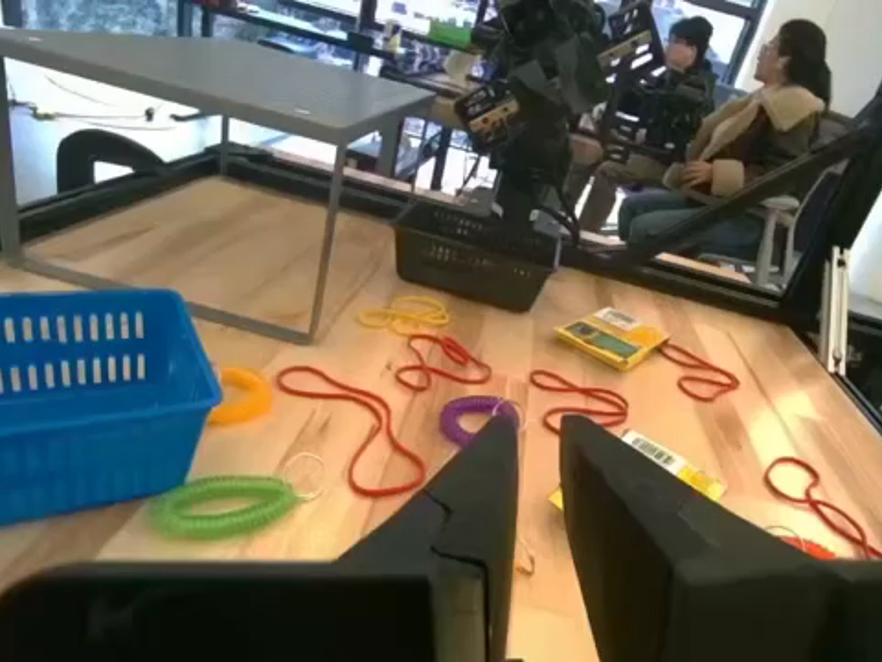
**Question:** Quick one: depth of the blue basket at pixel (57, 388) (metres)? No need to be exact. Just the number.
**Answer:** 0.31

**Question:** How far left or right of the fingertips is the blue basket (metres)? No need to be exact.
**Answer:** left by 0.24

